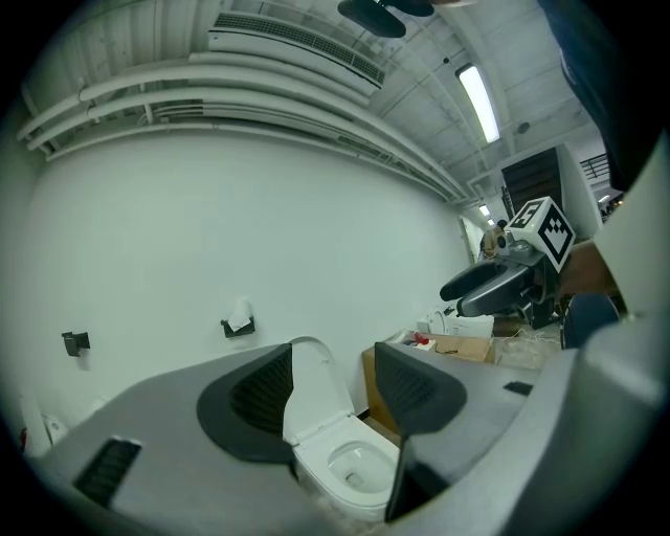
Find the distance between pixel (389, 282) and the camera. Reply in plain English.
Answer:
Roughly 1508 millimeters.
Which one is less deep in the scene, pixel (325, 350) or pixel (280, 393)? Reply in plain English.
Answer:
That's pixel (280, 393).
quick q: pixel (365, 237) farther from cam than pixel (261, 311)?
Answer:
yes
